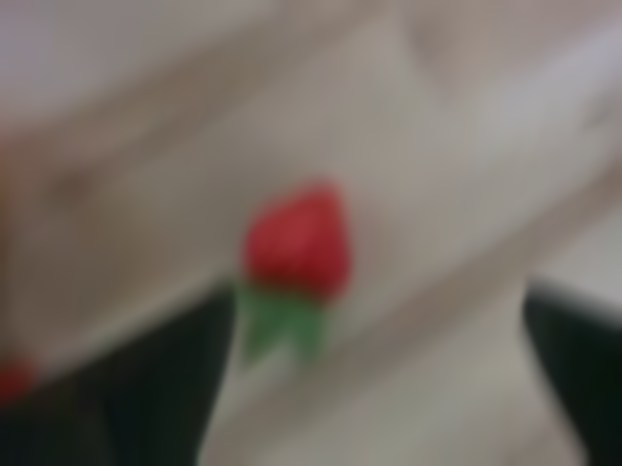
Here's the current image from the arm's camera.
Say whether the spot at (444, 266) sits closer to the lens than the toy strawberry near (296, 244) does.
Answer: No.
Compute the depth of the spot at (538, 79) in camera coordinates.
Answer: Maybe 14.5 centimetres.
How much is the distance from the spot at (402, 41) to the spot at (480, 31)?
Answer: Best guess: 2.8 centimetres.
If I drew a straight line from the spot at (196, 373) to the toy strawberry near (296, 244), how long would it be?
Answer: Looks like 4.2 centimetres.
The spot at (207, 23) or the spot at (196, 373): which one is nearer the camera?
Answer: The spot at (196, 373) is nearer.
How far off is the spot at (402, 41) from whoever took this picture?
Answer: Somewhere near 13.9 centimetres.
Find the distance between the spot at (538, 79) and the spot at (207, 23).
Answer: That's roughly 11.2 centimetres.
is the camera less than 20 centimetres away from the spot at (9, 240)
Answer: Yes.
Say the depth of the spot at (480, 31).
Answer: Around 14.1 centimetres.
